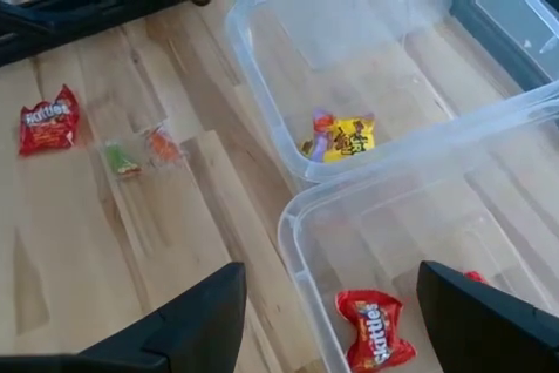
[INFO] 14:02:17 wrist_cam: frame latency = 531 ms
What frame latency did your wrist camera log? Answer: The logged frame latency was 531 ms.
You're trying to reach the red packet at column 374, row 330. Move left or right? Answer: right
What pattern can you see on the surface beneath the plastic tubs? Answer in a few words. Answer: Wood grain with plank lines
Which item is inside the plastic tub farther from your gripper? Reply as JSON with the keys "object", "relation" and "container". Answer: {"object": "yellow and purple candy packaging", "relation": "in", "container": "clear plastic tub"}
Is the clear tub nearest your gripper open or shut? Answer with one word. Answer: Open
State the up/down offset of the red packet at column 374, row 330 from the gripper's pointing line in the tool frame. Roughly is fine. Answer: down by 17 cm
